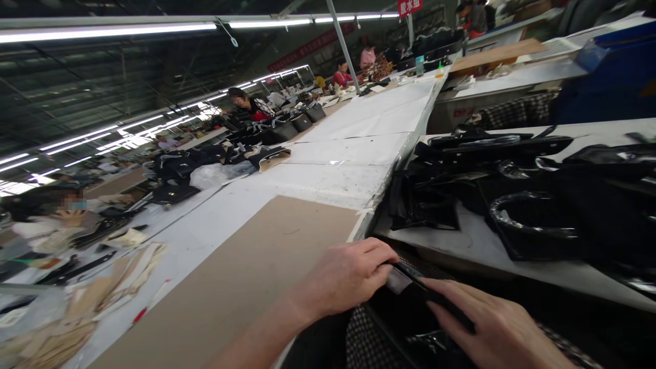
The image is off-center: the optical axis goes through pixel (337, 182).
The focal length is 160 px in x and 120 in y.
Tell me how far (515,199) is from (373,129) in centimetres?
79.5

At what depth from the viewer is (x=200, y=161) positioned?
123.7 centimetres

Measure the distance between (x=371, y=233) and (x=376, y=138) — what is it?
0.649m

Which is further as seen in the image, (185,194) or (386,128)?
(185,194)

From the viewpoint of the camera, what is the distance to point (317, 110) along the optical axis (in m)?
1.638

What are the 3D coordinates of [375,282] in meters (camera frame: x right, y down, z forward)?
(0.045, 0.159, 0.191)

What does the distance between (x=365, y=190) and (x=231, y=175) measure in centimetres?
92.2

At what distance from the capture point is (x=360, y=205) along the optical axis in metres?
0.487

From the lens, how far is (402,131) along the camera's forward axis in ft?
2.850

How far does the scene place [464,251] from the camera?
0.420 m

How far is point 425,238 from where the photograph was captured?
1.541ft

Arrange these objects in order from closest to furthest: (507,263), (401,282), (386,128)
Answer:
(401,282) → (507,263) → (386,128)

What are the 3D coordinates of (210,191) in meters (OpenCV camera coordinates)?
(-0.812, 0.075, 1.019)

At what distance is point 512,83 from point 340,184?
1650mm

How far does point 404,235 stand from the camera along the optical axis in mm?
500

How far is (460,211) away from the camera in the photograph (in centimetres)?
50.2

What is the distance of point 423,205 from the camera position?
1.723 feet

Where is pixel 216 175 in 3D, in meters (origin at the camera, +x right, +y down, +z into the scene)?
(-0.741, -0.057, 0.981)

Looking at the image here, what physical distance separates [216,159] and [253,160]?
15.22 inches

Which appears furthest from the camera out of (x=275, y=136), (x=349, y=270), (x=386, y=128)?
(x=275, y=136)

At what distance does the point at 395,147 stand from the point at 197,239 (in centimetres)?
96.8

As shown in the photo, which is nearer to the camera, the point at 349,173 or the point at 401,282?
the point at 401,282

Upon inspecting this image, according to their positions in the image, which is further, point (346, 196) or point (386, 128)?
point (386, 128)
